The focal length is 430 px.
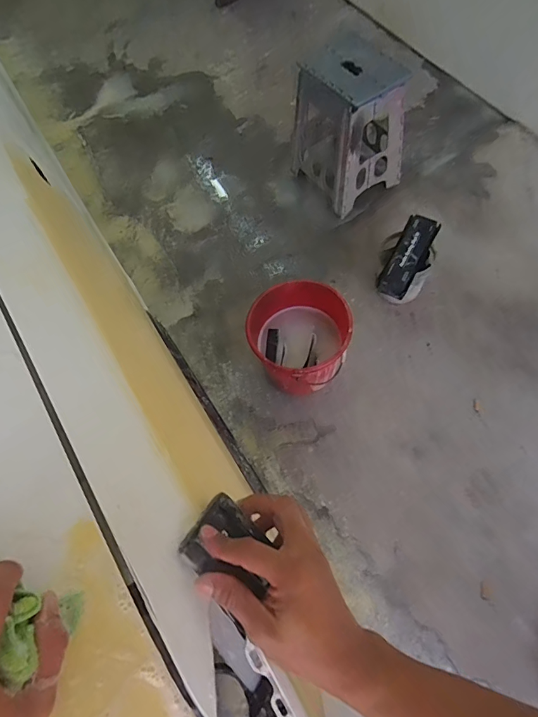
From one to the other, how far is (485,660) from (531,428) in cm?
59.2

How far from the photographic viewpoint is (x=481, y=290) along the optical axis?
145.8cm

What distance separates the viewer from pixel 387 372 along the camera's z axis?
1285 millimetres

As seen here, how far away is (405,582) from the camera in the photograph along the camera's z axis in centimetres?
105.2

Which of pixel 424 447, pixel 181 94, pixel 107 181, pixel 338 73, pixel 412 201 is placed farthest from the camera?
pixel 181 94

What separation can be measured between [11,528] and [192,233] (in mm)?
1455

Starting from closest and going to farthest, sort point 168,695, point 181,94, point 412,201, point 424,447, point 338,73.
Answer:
1. point 168,695
2. point 424,447
3. point 338,73
4. point 412,201
5. point 181,94

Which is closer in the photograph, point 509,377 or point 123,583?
point 123,583

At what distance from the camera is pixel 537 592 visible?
1.022 meters

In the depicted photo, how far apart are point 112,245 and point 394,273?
1.060 meters

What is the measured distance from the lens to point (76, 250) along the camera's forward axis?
470mm

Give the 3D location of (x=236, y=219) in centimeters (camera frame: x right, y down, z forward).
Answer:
(-12.1, -51.5, 159.0)

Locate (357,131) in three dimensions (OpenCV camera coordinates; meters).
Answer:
(0.268, -0.686, 1.294)

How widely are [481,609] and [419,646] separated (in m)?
0.168

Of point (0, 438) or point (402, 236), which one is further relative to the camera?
point (402, 236)

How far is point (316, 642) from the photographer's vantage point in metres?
0.313

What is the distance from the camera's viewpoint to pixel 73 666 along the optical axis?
0.288 m

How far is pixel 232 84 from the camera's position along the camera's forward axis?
202.7cm

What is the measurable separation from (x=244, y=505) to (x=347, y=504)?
827 mm

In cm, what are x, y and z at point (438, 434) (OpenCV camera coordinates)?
(47.0, 21.0, 119.3)

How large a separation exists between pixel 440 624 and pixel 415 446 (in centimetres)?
41.9

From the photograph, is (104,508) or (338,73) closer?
(104,508)

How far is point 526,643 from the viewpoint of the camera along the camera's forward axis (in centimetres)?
97.0
